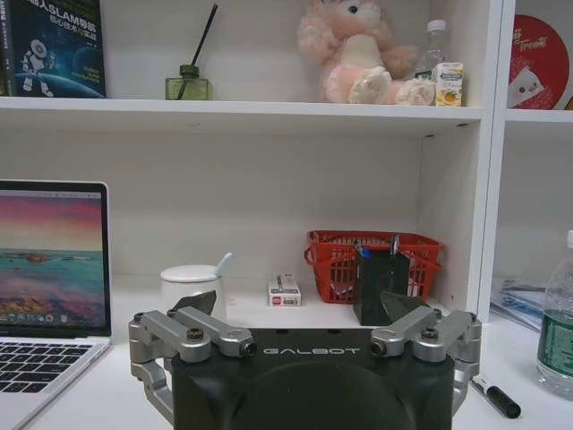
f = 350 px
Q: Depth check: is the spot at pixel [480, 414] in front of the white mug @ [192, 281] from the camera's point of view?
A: Yes
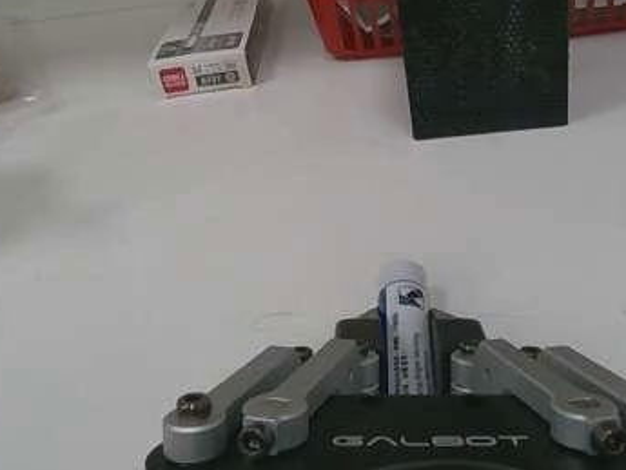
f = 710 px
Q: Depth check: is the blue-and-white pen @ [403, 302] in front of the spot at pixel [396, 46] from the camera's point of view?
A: Yes
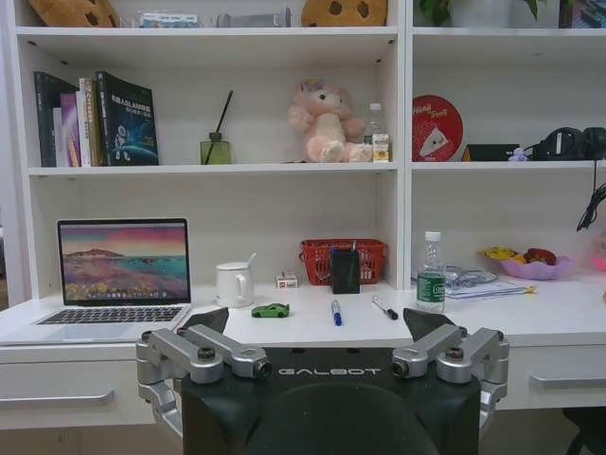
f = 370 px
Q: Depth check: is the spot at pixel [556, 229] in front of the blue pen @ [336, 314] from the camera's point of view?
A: No
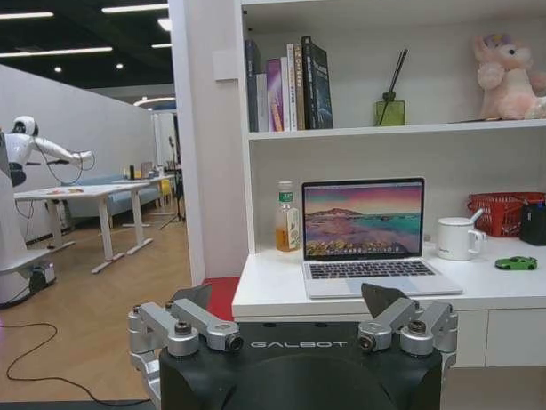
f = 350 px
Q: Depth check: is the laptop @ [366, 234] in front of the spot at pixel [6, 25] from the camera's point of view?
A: Yes
